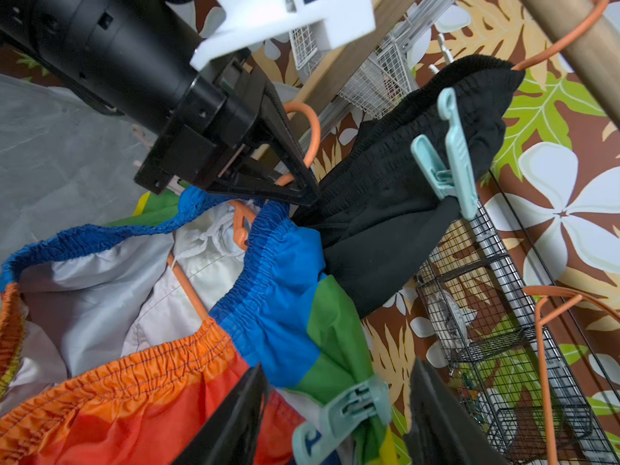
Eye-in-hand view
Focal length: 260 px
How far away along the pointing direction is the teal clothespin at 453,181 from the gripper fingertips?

91 millimetres

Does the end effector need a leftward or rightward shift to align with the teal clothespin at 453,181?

right

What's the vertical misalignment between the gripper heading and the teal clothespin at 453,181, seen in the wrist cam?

up: 43 millimetres

